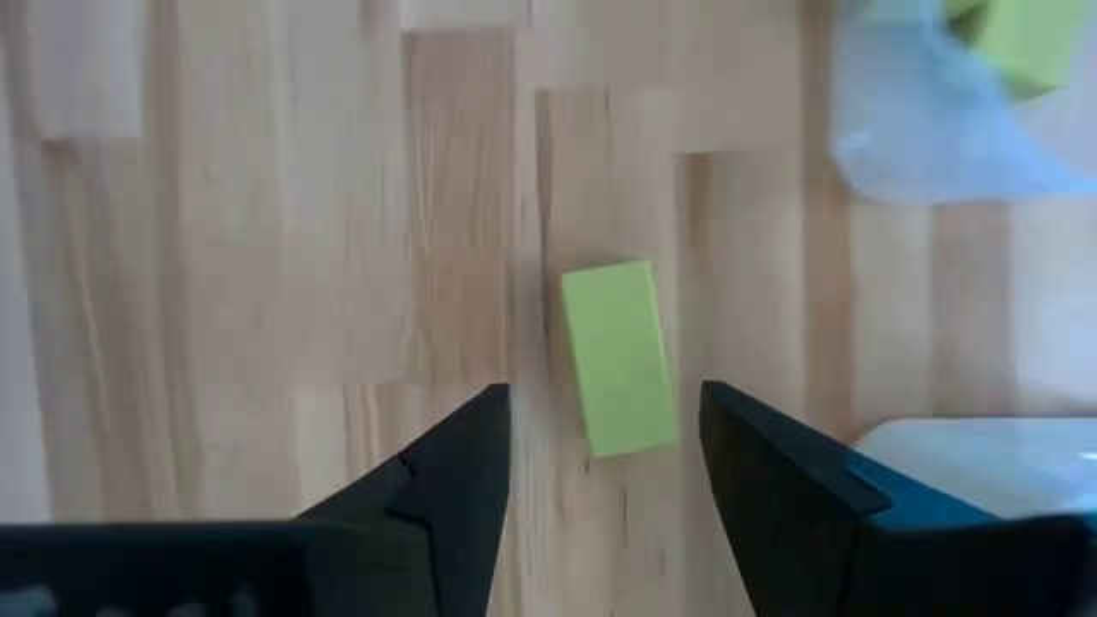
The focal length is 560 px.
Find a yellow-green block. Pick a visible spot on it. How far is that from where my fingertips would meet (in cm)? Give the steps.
Where the fingertips would meet: pixel (613, 403), depth: about 10.9 cm
Yellow-green block: pixel (619, 357), depth: about 18.0 cm
Forward = object depth - fingertip depth = 18.0 - 10.9 = 7.1 cm
Right of the fingertips: about 0.9 cm
Down from the fingertips: about -0.3 cm
Total distance = sqrt(forward^2 + right^2 + down^2) = sqrt(7.1^2 + 0.9^2 + (-0.3)^2) = 7.2 cm
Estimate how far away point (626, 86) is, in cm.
18.7
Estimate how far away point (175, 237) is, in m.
0.188
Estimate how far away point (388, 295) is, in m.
0.191
